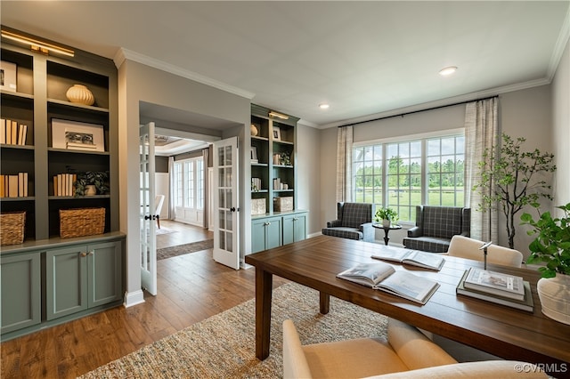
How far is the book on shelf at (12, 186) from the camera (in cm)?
218.2
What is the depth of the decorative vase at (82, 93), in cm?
251.2
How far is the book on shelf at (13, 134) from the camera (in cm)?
218.6
